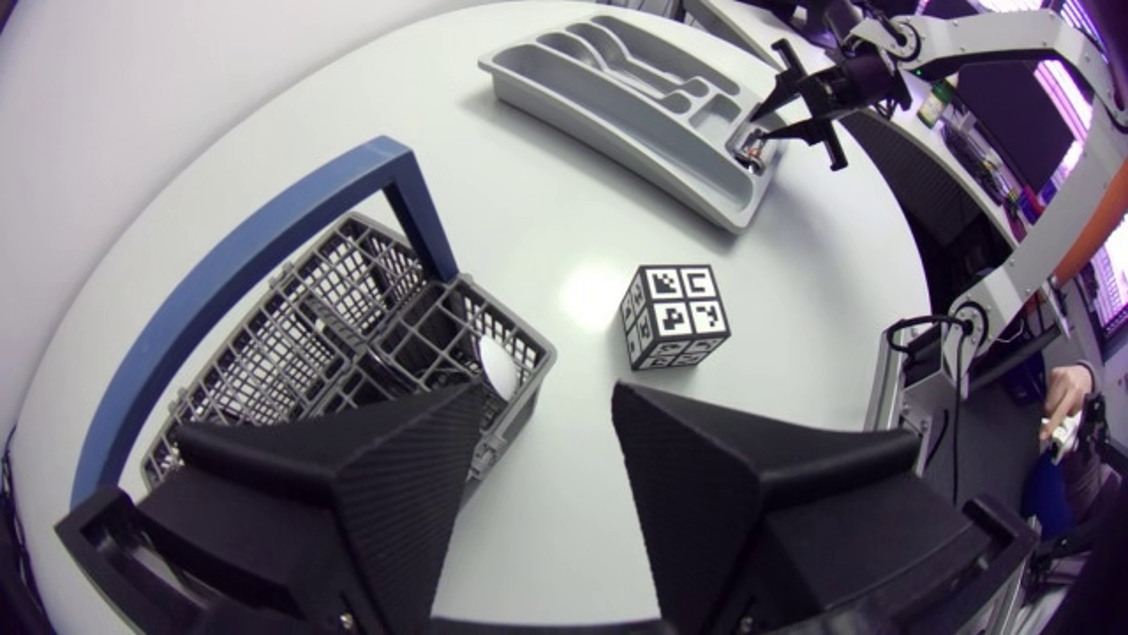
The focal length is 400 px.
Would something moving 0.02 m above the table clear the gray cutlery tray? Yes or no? no
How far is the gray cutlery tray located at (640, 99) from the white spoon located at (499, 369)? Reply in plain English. Close to 0.385 m.
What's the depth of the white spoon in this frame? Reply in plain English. Somewhere near 0.150 m.
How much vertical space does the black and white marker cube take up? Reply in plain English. I'd say 0.060 m.
